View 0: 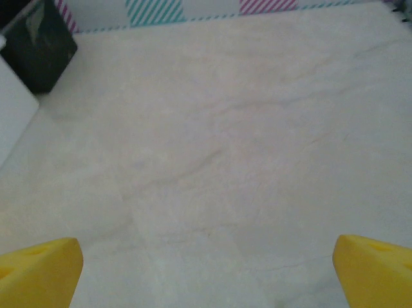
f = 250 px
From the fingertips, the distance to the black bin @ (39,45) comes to 31.0 cm.
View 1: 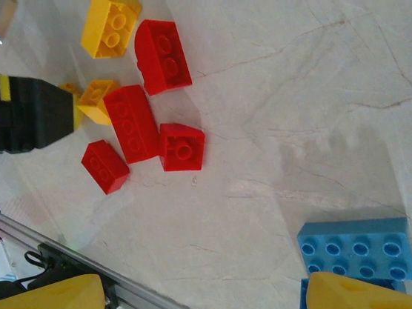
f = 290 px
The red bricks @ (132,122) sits 18.9 cm from the gripper's fingertips.
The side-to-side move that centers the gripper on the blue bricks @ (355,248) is 9.3 cm right.
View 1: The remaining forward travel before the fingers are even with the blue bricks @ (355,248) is 7.2 cm.
